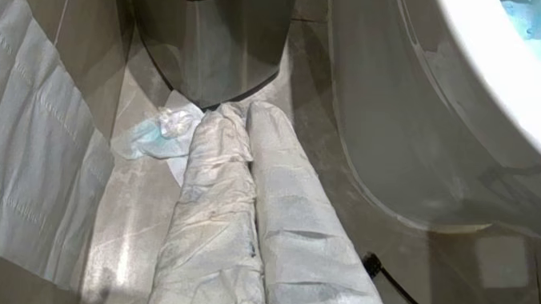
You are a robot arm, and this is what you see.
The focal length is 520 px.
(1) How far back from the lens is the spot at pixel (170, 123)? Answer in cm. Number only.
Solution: 76.3
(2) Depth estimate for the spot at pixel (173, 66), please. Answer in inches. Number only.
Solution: 27.8
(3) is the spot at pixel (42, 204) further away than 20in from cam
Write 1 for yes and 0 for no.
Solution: 0
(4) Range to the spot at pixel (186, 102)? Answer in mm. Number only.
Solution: 767
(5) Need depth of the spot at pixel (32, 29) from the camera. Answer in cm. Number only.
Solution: 21.7
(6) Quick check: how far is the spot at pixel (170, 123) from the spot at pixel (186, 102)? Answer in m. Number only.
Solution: 0.041
